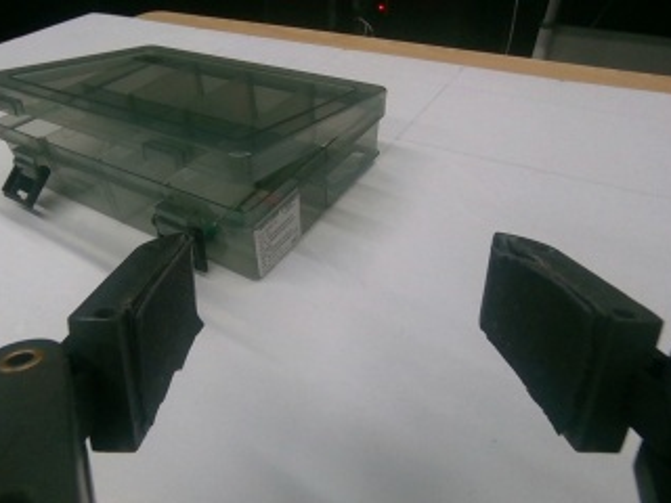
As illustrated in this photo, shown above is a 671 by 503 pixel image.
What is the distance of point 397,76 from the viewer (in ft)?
1.311

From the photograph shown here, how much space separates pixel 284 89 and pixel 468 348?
0.200m

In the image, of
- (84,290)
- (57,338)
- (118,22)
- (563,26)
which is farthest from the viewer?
(563,26)

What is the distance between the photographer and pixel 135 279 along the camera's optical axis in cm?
7.7

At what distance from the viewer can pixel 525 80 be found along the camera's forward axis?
388 millimetres

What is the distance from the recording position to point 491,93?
370 millimetres

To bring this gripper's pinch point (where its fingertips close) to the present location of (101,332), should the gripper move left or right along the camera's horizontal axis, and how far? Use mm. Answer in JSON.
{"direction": "left", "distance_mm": 35}

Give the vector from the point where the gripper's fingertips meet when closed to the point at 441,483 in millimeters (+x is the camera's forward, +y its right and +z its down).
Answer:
(35, 33, 67)

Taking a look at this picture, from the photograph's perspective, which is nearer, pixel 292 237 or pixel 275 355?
pixel 275 355

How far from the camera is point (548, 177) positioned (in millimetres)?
278

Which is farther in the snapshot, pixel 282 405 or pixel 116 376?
pixel 282 405

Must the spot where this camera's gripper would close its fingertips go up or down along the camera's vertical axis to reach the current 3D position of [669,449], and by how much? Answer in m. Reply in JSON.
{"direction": "down", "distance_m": 0.020}

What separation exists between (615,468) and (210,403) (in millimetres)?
138

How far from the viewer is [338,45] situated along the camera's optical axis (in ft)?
1.714

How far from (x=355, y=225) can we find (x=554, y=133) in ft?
0.557

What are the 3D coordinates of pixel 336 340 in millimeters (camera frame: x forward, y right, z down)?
(188, 0, 37)

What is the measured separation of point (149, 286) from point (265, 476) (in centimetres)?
9.8

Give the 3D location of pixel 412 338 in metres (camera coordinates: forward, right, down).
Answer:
(0.190, 0.031, 0.036)

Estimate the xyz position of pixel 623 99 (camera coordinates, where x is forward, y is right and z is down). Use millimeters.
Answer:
(357, 216, -114)

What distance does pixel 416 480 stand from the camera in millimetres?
148

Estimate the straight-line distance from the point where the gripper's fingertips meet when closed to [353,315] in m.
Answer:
0.089

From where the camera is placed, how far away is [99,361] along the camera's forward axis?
0.218 ft

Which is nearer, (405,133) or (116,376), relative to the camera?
(116,376)

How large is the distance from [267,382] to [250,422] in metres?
0.017

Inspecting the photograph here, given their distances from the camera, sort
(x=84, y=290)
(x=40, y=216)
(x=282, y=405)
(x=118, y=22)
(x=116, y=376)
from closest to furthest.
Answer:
(x=116, y=376) < (x=282, y=405) < (x=84, y=290) < (x=40, y=216) < (x=118, y=22)

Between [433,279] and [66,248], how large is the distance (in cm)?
18.9

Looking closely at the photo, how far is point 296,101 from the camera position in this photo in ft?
0.904
